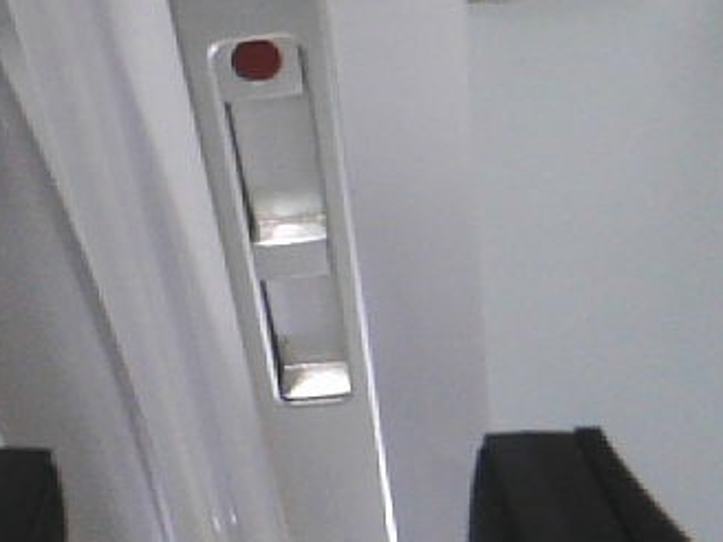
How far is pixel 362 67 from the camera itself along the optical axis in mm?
189

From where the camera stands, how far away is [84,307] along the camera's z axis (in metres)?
0.195

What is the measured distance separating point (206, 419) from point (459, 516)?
0.210 feet

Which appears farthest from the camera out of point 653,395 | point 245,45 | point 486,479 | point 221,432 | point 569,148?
point 569,148

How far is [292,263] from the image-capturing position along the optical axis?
0.213 metres

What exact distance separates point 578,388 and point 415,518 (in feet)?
4.195

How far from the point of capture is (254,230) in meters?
0.208

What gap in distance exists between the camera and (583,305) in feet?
5.352

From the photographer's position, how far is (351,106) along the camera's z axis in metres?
0.193

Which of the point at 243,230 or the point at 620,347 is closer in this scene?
the point at 243,230

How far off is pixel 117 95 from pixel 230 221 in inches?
1.32

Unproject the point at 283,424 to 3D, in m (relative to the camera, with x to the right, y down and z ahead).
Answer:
(-0.017, 0.033, 0.236)

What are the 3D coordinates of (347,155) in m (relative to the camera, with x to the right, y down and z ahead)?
(-0.003, -0.021, 0.199)

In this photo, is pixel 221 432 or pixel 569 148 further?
pixel 569 148

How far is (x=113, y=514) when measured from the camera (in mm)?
221

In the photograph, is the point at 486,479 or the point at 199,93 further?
the point at 199,93

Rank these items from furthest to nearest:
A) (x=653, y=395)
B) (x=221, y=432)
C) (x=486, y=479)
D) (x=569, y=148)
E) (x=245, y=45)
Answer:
(x=569, y=148), (x=653, y=395), (x=221, y=432), (x=245, y=45), (x=486, y=479)

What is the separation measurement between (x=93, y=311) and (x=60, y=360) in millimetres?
11

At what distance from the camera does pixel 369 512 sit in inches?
9.86

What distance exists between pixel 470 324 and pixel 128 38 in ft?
0.295

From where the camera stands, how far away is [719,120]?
1.992m

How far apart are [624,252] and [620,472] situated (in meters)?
1.653

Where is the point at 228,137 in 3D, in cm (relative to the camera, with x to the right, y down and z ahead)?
(-2.4, -2.4, 19.5)
